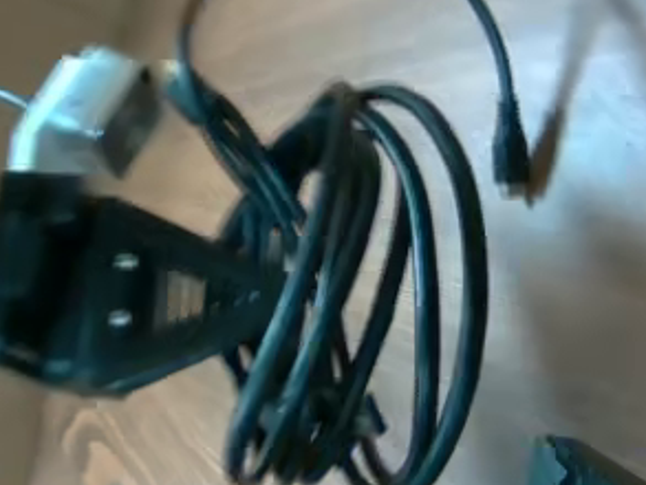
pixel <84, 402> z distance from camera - 78.5 cm.
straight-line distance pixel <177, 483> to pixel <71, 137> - 37.3 cm.
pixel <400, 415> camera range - 37.1 cm.
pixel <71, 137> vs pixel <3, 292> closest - Pixel <3, 292>.
